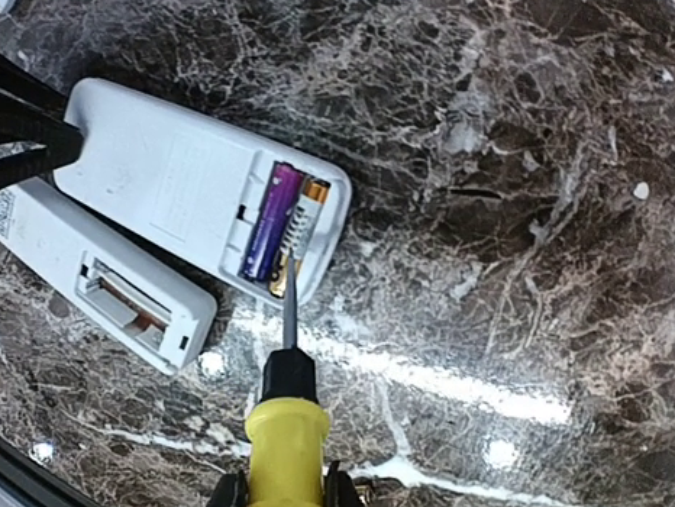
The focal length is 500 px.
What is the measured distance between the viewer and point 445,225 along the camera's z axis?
0.170m

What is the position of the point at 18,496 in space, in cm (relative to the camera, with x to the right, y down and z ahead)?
(-23.4, 18.6, 28.7)

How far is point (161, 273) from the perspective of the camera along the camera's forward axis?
19.1cm

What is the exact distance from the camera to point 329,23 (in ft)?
0.550

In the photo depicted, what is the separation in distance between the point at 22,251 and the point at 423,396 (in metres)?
0.194

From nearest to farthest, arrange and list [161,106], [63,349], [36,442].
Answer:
[161,106], [63,349], [36,442]

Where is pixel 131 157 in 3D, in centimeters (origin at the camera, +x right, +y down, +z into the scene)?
(-8.1, -3.8, 18.1)

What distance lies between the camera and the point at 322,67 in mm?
172

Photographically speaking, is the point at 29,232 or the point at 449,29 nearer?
the point at 449,29

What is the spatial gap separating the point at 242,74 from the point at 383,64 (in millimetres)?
55

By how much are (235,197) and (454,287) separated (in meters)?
0.084

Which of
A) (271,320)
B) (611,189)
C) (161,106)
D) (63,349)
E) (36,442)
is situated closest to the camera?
(611,189)

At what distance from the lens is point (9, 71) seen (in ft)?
0.545

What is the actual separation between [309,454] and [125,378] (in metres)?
0.169

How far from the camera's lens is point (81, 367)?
235 millimetres

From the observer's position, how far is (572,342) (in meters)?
0.164

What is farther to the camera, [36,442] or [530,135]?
[36,442]

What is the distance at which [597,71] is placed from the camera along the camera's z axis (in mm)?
145

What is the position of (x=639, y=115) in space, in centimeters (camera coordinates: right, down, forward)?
(10.4, -4.6, 14.4)

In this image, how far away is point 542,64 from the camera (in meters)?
0.150

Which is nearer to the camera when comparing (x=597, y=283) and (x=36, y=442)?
(x=597, y=283)

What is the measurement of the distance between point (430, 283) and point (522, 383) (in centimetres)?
5.2

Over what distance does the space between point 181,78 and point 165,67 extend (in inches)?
0.40
